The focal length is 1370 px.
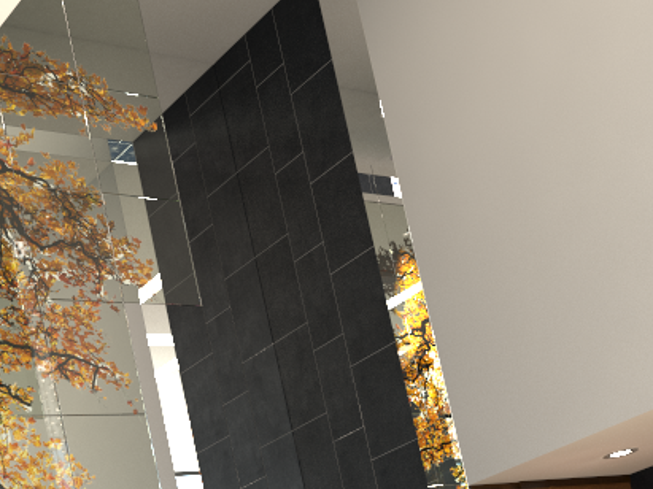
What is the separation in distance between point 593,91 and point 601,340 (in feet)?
3.75

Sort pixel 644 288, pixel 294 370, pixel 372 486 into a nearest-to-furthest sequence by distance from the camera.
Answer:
1. pixel 644 288
2. pixel 372 486
3. pixel 294 370

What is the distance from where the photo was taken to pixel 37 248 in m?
6.65

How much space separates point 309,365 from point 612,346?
2.31 m

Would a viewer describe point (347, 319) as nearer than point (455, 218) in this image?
No

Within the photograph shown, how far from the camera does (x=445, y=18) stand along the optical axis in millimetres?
7494

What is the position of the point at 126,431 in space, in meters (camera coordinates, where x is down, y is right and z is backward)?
(0.87, -0.95, -6.51)

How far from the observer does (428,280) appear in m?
7.45

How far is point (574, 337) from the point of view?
6614 mm

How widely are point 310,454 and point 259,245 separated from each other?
1.36 m

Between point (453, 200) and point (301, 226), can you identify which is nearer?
point (453, 200)

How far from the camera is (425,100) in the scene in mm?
7573

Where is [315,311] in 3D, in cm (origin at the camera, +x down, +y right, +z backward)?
(40, -7, -820)

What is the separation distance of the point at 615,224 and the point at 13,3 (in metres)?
3.10

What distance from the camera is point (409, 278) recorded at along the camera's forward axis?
7.57m

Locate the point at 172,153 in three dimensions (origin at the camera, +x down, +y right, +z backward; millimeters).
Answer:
(-515, -919, -8639)

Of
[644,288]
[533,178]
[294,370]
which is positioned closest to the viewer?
[644,288]

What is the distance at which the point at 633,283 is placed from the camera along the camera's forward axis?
251 inches

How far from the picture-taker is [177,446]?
306 inches

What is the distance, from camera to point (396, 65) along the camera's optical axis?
7773 mm

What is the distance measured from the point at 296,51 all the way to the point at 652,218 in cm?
287

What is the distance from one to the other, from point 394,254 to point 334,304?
578 millimetres

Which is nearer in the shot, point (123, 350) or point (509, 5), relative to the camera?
point (123, 350)
